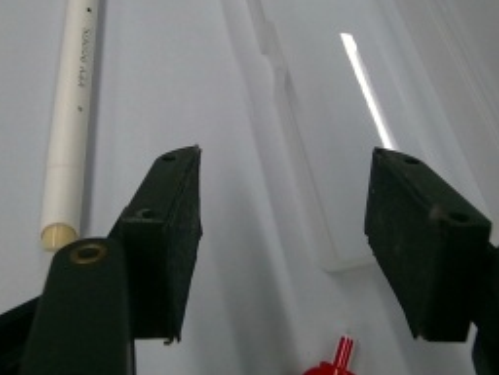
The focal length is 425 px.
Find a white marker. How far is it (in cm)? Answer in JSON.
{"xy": [73, 85], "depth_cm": 16.2}
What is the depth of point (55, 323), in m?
0.054
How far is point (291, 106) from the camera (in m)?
0.173
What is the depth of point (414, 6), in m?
0.196
